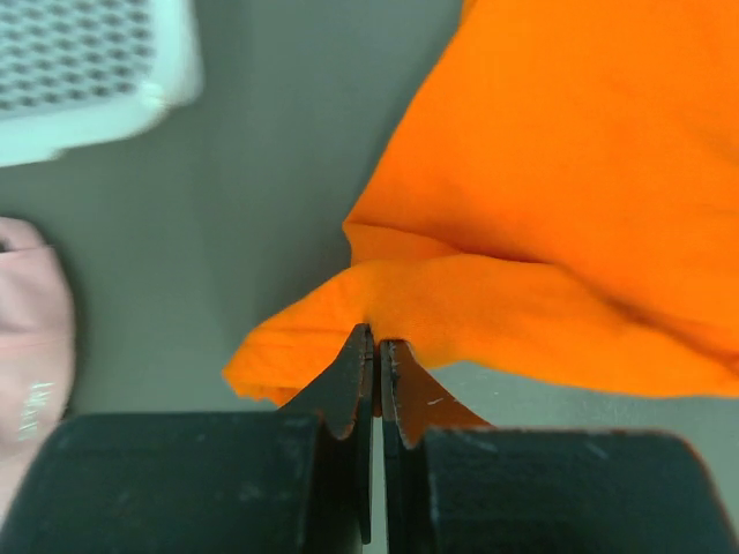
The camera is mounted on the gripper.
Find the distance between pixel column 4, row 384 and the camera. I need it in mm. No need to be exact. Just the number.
252
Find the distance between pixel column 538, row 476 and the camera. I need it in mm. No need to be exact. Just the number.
31
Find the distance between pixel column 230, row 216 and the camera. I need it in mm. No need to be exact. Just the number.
283
